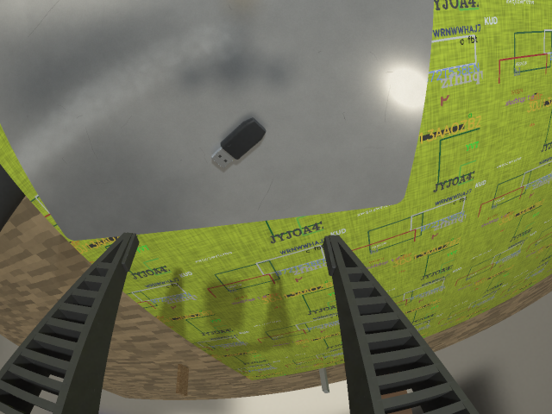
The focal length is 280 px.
A string stretched from the USB stick near (239, 141) to point (426, 66) would measure 14.3 centimeters.
A string stretched from point (168, 58) to point (228, 339) would measure 39.2 centimeters.
A string stretched from point (523, 92) to point (383, 143) would measure 15.8 centimeters.
A string stretched from point (508, 235) to point (52, 275) would measure 225.8 centimeters.
Measured from the camera, the farther of the USB stick near (239, 141) and point (508, 235) is point (508, 235).
Point (426, 66) sits 16.4 centimeters from the camera.
Of point (168, 58) and point (523, 92), the more distant from the viewpoint is point (523, 92).
Looking through the camera, point (383, 143) is about 20.4 centimeters away.
